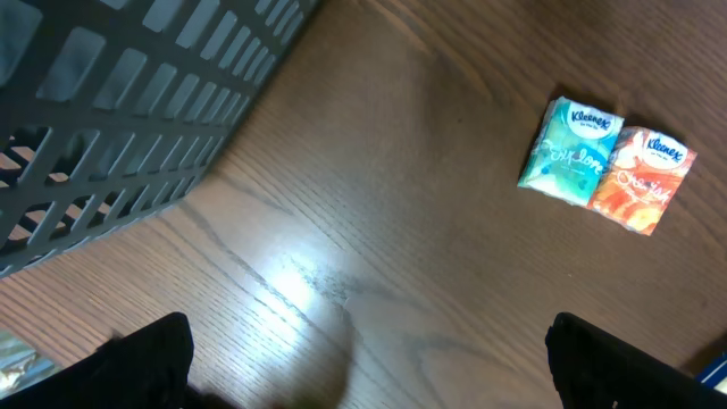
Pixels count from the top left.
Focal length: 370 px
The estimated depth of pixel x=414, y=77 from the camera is 313 millimeters.
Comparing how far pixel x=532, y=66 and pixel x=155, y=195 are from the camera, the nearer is pixel x=155, y=195.
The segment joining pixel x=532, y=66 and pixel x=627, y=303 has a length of 223 millimeters.
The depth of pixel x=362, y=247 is 331 millimeters.
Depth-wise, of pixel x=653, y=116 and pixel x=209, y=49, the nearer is pixel x=209, y=49.
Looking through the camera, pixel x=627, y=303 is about 321 millimeters away.
